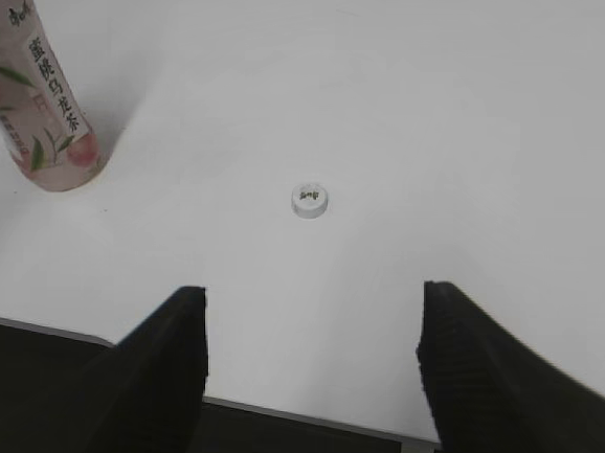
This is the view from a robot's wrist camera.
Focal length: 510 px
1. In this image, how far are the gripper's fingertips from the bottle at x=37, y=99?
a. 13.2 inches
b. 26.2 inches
a
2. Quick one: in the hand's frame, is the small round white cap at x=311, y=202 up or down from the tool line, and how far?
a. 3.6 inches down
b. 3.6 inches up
a
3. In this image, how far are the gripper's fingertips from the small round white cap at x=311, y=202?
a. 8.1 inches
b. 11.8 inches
b
